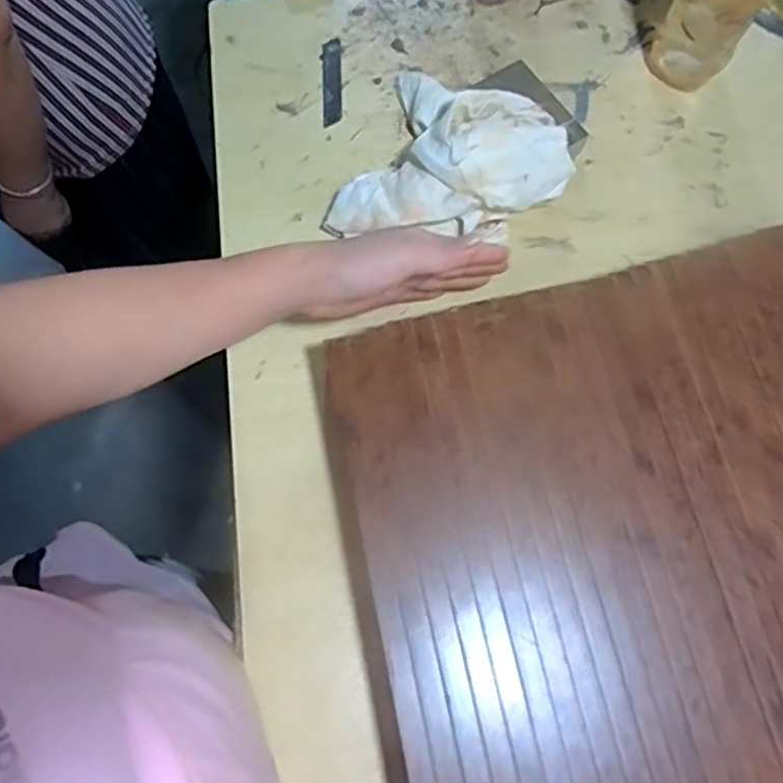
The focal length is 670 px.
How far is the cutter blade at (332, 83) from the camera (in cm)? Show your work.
Edges: (331, 39), (331, 127)
True span ~ 8.2 cm
Span in pixels = 127 - 39 = 88 px
Distance from the camera = focal length * true span / span in pixels = 670 * 8.2 / 88 = 62.4 cm
